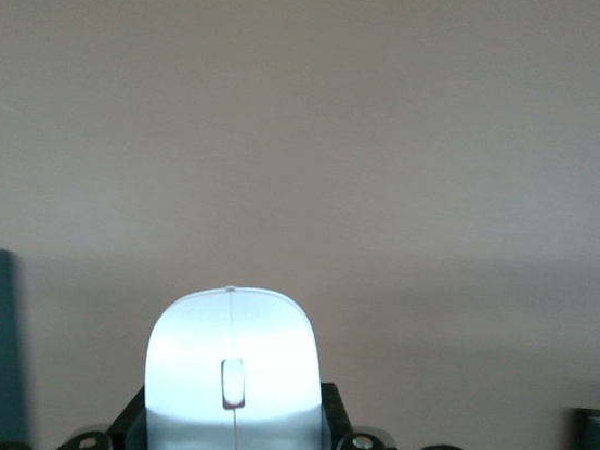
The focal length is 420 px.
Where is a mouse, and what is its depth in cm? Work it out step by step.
Position in the image: (234, 398)
Opposite edges: (145, 401), (321, 398)
Apparent size = √((321 − 145)² + (401 − 398)²) = 176 px
Actual size ≈ 5.5 cm
Distance from the camera = focal length × actual size ÷ apparent size = 420 × 5.5 ÷ 176 = 13.1 cm
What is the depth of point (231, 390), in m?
0.129
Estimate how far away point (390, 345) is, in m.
0.292
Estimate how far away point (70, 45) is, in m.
0.299
